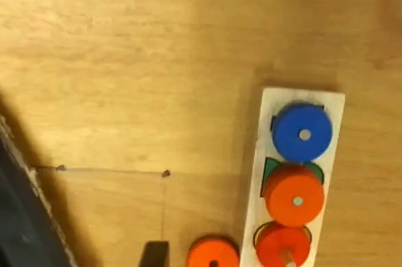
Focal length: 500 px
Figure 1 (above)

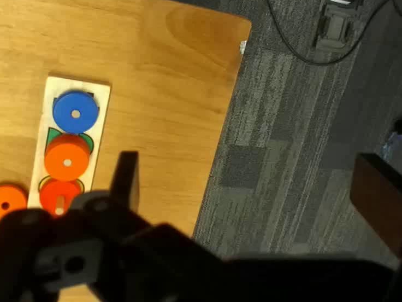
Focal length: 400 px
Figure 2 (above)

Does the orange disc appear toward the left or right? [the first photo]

right

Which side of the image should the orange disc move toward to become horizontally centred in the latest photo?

right

